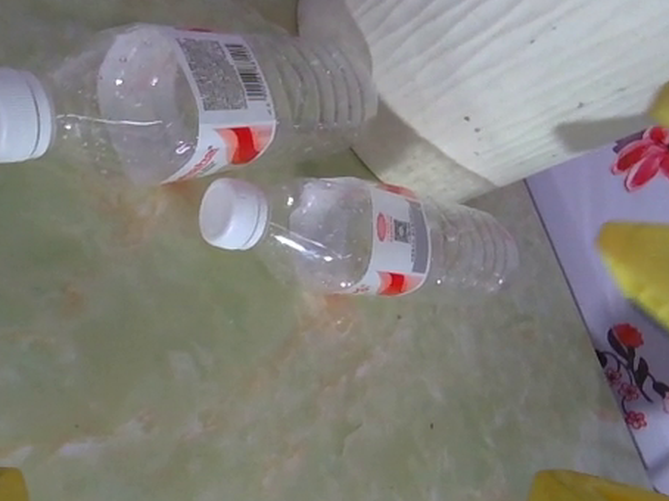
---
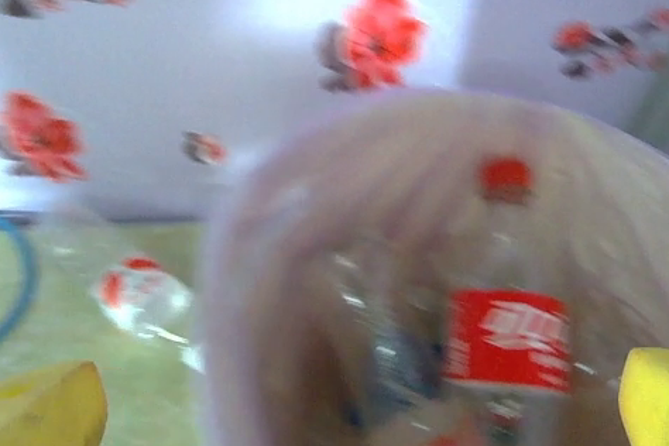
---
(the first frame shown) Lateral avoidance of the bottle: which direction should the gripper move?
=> right
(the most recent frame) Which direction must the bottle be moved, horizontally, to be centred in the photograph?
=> left
